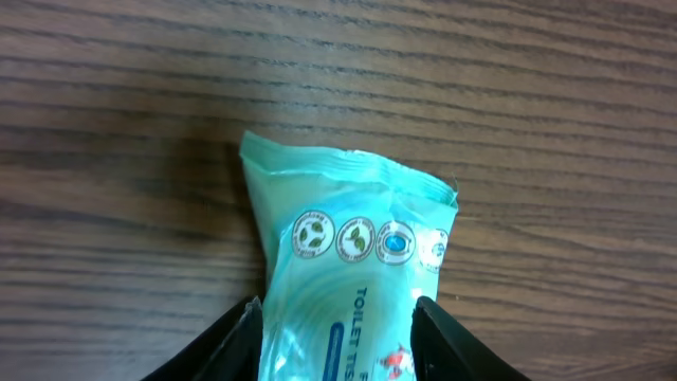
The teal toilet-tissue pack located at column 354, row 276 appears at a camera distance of 11 centimeters.
